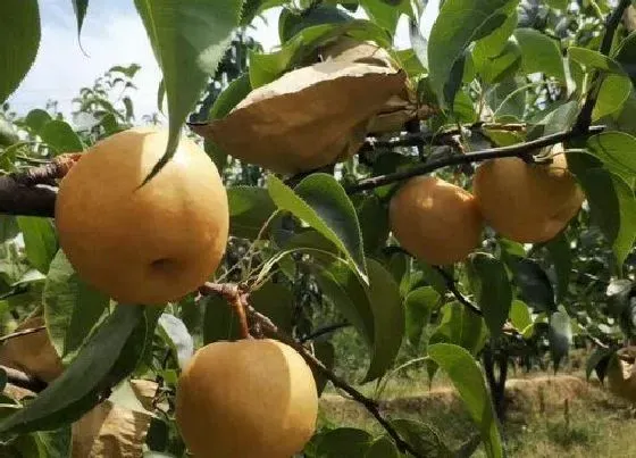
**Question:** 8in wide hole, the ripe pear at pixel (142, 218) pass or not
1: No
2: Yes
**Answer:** 2: Yes

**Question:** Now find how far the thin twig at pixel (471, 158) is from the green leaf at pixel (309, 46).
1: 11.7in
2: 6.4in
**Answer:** 2: 6.4in

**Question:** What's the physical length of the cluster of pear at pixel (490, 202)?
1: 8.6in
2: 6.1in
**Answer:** 2: 6.1in

